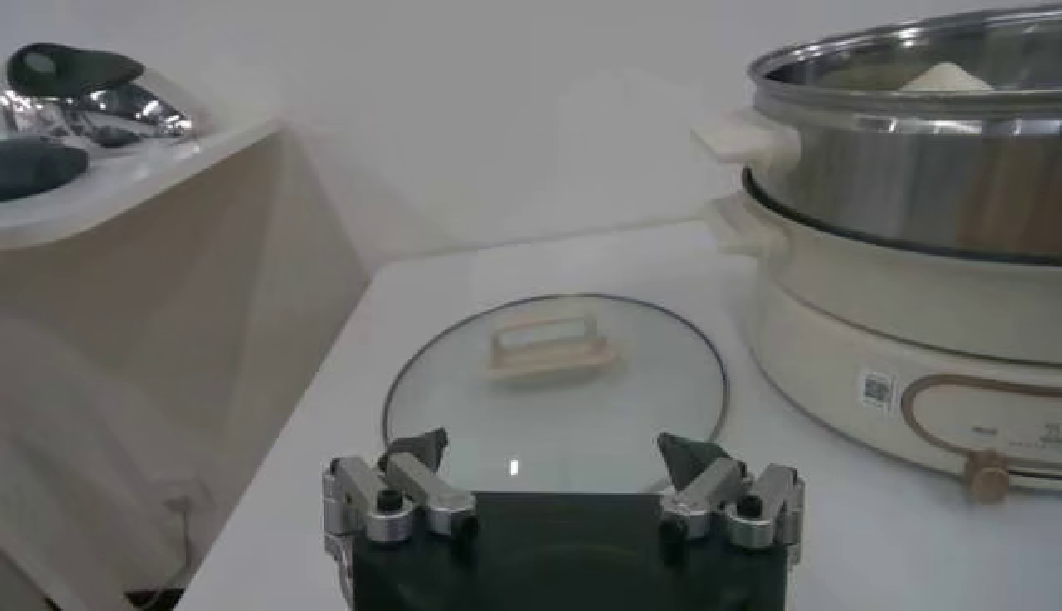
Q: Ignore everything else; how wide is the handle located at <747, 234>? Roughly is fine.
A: Maybe 0.03 m.
